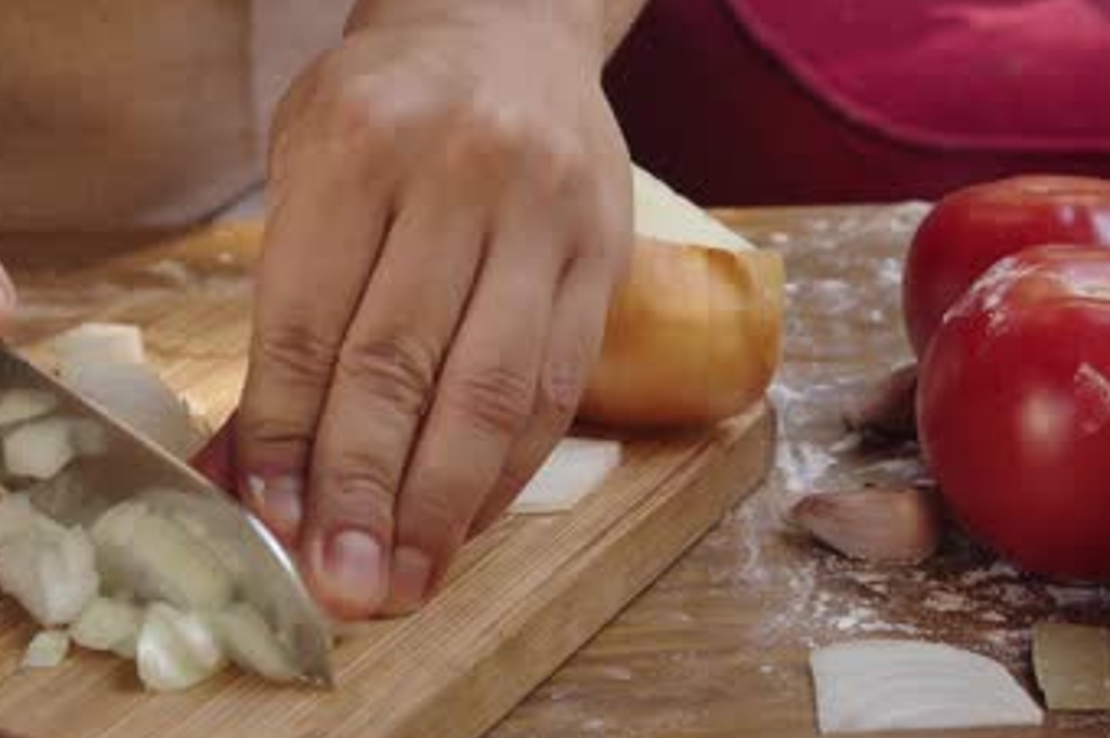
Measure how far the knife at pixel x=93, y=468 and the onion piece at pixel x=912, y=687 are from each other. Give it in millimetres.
203 mm or so.
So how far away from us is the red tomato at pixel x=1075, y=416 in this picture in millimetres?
About 891 mm from the camera.
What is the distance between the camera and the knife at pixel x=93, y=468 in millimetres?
Roughly 881 mm from the viewpoint.
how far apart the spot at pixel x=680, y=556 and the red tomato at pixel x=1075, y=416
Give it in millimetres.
Estimated: 111 mm.
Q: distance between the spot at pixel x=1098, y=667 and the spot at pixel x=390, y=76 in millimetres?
Straight line: 222 mm.
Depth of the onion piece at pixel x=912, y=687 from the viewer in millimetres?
About 855 mm from the camera.
